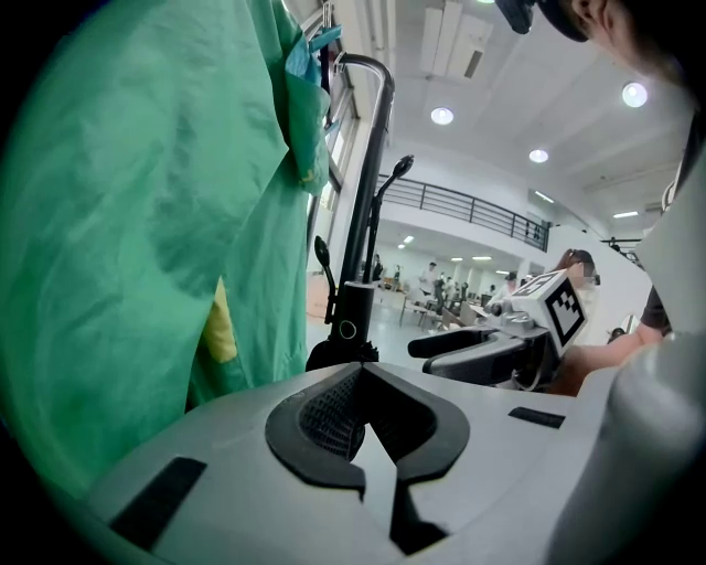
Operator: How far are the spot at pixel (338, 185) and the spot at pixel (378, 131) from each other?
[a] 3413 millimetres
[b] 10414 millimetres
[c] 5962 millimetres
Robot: [a] 3413 millimetres
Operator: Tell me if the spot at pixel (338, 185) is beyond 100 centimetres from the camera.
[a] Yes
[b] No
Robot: [a] Yes
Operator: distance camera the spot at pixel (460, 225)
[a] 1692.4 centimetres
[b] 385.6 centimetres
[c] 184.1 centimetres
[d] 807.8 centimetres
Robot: [b] 385.6 centimetres
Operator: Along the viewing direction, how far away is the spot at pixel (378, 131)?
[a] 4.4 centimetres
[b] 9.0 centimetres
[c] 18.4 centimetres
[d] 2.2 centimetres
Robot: [c] 18.4 centimetres
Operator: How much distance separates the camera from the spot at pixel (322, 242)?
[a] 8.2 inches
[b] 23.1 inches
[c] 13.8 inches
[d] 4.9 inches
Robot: [a] 8.2 inches
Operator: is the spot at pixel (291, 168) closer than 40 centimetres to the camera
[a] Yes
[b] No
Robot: [a] Yes
